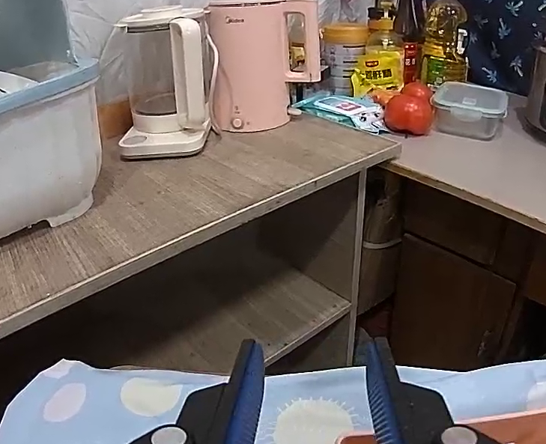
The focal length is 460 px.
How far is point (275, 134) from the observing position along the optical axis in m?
0.782

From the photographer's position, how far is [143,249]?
496mm

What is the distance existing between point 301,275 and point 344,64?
0.472 metres

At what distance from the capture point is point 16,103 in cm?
42.0

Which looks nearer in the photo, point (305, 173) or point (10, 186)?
point (10, 186)

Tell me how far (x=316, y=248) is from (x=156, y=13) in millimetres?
552

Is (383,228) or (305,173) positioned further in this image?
(383,228)

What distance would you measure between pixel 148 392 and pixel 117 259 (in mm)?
170

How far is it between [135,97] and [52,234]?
0.314m

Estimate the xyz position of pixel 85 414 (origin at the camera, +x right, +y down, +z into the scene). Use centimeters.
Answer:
(-16.3, 16.1, 34.5)

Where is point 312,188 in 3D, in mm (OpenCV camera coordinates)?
(54, -46, 630)

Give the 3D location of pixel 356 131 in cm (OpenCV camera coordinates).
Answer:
(14.6, -16.0, 78.9)

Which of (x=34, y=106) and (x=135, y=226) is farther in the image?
(x=135, y=226)

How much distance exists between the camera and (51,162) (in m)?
0.487

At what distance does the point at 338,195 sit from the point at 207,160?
0.861 ft

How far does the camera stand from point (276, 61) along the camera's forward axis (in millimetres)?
761

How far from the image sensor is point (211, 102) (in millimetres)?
723

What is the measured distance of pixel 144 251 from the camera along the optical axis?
492mm

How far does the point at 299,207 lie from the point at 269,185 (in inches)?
12.69

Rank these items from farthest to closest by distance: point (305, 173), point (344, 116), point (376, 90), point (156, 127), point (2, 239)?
1. point (376, 90)
2. point (344, 116)
3. point (156, 127)
4. point (305, 173)
5. point (2, 239)

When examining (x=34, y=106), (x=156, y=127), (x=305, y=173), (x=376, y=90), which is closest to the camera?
(x=34, y=106)

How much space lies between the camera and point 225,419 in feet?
0.284

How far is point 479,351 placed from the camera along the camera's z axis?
88.9 centimetres
